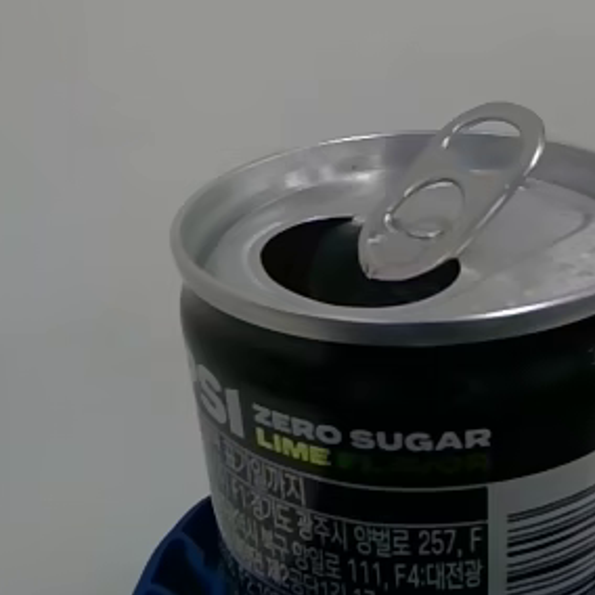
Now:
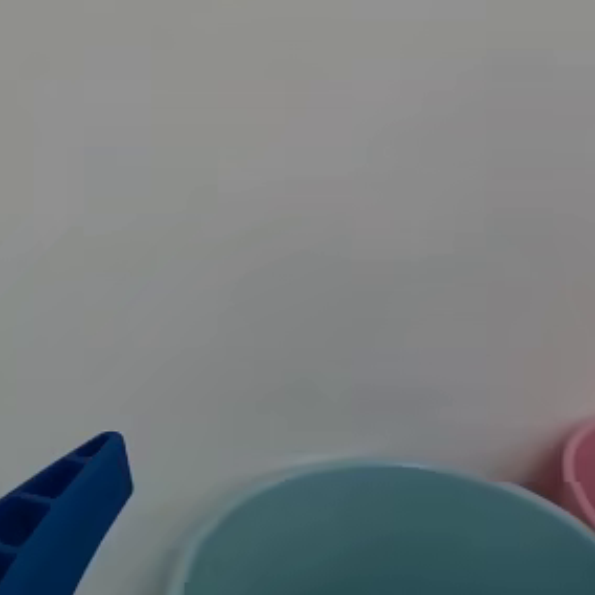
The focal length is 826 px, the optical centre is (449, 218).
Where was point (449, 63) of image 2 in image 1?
[540, 111]
